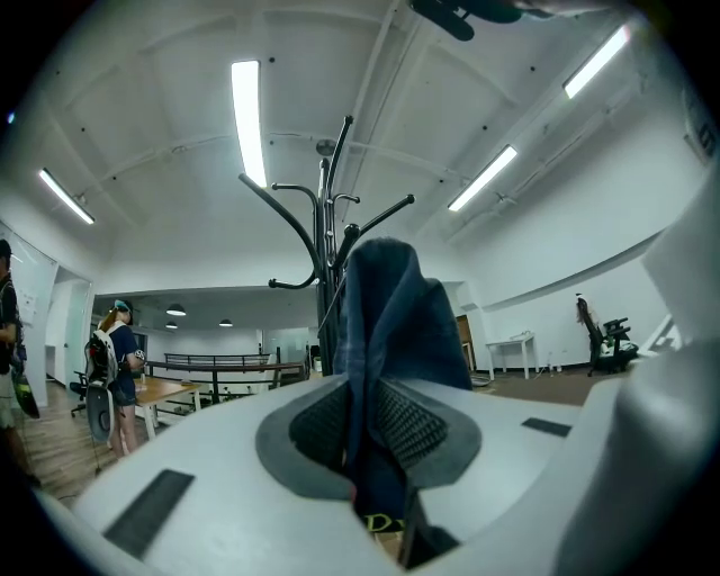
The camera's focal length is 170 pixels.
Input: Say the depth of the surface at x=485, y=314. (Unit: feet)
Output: 10.2 feet
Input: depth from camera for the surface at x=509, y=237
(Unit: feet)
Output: 8.0 feet
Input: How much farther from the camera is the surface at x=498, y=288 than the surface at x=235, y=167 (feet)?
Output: 4.1 feet
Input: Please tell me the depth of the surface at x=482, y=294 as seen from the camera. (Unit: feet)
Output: 10.3 feet
